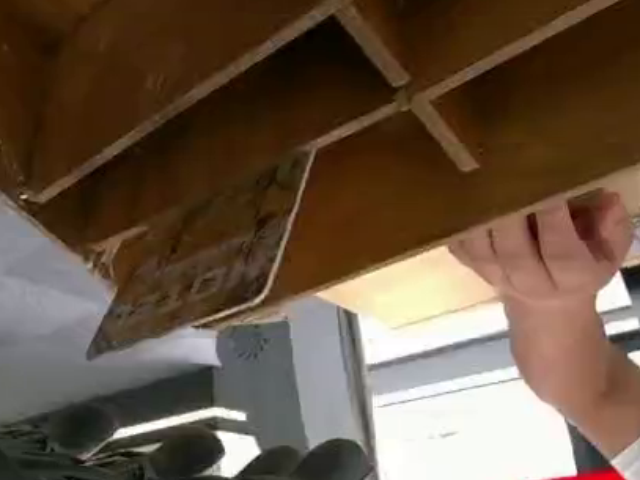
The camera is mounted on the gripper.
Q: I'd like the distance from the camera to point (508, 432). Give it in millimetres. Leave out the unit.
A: 3901
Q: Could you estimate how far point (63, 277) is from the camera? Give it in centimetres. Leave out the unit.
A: 225.1
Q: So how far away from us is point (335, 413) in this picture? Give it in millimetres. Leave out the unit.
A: 1441
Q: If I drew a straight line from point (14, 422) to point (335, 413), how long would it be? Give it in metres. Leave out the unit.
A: 3.354
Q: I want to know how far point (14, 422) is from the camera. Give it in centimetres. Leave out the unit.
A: 402.9
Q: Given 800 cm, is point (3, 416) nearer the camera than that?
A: Yep.
